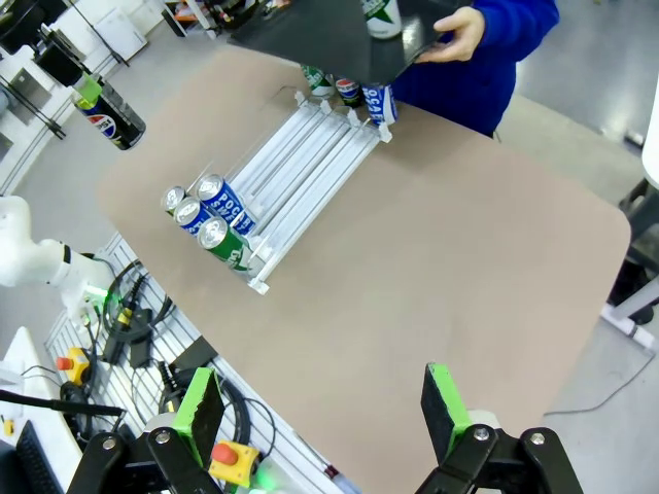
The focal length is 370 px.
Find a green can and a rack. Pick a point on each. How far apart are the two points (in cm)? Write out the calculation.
Green can: pixel (216, 236), depth ≈ 52.7 cm
Rack: pixel (286, 180), depth ≈ 70.7 cm
Gap in the image plane ≈ 14.2 cm
Depth gap = 70.7 − 52.7 = 18.0 cm
Straight-line distance = √(gap in the image plane² + depth gap²) = √(14.2² + 18.0²) = 22.9 cm
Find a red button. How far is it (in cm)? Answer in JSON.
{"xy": [224, 455], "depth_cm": 57.6}
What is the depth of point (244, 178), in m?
0.743
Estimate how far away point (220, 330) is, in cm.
62.8
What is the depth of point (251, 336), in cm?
60.7
